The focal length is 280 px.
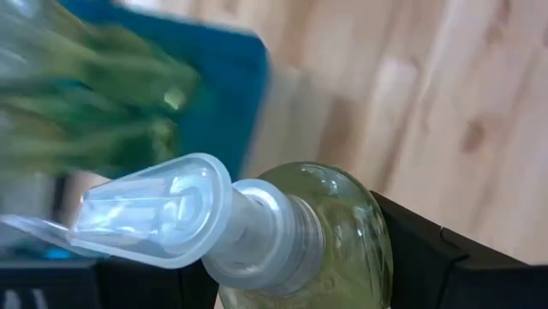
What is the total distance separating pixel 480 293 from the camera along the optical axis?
0.171 feet

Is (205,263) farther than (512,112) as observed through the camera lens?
No

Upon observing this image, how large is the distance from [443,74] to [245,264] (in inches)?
12.08

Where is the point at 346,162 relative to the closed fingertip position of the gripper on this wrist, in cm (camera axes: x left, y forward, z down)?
(-6.9, 20.3, -1.3)

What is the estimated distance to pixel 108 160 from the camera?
256mm

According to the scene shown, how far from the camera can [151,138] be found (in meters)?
0.307

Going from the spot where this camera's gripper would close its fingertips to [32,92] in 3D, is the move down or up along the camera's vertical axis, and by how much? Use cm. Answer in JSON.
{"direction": "up", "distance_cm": 6.3}

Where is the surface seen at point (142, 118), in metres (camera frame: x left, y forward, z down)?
(0.142, 0.295, -0.041)

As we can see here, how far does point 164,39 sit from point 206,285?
0.333 m

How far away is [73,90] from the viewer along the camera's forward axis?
21.2 cm

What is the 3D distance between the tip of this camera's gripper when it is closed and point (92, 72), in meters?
0.198

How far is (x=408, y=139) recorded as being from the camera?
0.978 ft

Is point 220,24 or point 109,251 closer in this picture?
point 109,251

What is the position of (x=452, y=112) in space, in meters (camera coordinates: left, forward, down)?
(-0.185, 0.288, -0.047)

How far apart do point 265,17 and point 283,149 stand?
0.153 m

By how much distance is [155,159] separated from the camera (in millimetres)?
316

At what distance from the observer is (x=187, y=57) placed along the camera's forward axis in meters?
0.334

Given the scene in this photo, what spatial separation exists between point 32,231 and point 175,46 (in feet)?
0.823

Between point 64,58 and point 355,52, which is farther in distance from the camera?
point 355,52

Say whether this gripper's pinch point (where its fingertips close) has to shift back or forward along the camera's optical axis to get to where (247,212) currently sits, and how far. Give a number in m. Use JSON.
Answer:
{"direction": "back", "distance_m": 0.047}

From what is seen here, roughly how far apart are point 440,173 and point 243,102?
233mm

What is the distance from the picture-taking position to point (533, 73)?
0.889 ft

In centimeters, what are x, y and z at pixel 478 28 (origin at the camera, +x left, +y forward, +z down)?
(-20.5, 27.7, -12.9)

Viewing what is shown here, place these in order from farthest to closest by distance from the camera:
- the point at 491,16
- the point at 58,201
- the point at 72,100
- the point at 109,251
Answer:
the point at 58,201 → the point at 491,16 → the point at 72,100 → the point at 109,251

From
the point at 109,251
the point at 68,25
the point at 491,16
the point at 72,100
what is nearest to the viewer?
the point at 109,251

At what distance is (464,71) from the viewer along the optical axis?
283mm

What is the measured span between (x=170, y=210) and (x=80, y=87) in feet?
0.698
